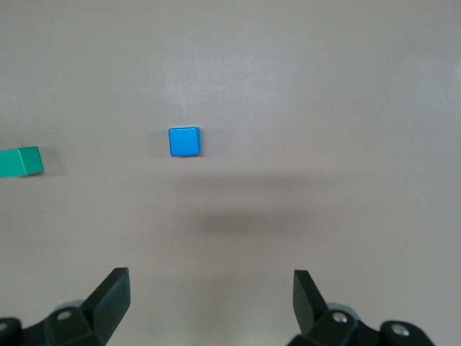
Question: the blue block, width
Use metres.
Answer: 0.057

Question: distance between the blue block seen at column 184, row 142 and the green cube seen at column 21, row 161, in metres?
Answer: 0.299

